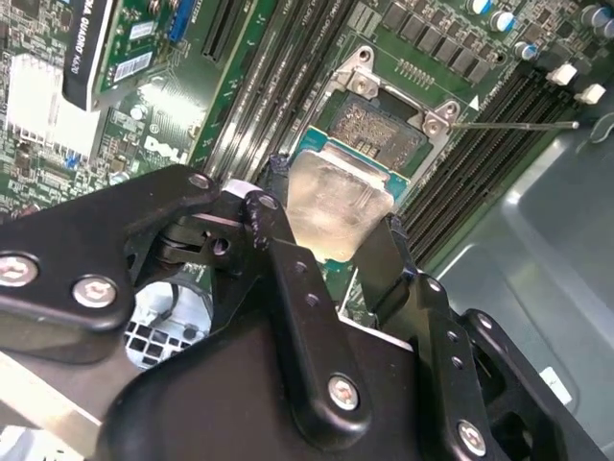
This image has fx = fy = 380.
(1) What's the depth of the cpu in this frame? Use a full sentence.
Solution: The distance from the camera to the cpu comes out to 14.4 cm.
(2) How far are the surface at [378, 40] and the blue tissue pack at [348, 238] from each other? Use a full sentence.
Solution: I don't see any blue tissue pack in this image.
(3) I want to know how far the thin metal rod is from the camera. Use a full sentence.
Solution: The distance between the lens and the thin metal rod is 20.6 cm.
